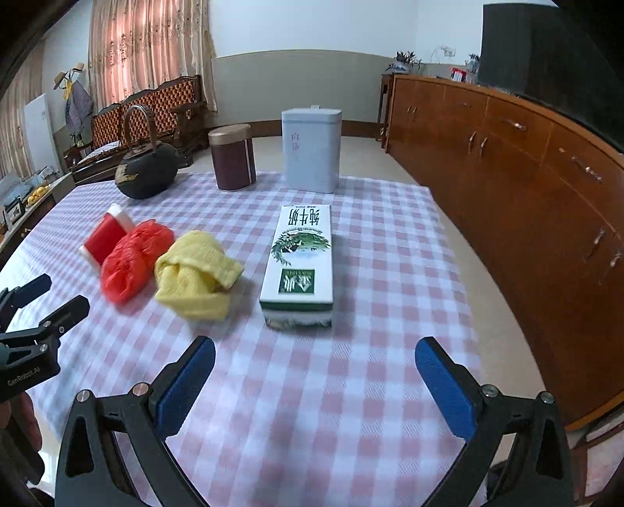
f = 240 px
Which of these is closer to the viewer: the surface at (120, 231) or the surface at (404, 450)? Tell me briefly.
The surface at (404, 450) is nearer.
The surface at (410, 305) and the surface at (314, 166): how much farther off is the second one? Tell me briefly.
Around 120 mm deeper.
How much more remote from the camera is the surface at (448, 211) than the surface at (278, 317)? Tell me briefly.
About 978 mm.
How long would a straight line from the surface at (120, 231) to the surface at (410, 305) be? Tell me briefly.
approx 343 mm
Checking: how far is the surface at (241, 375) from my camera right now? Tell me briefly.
158 mm or so.
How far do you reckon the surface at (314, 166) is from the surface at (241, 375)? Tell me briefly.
About 285 mm, straight-line.
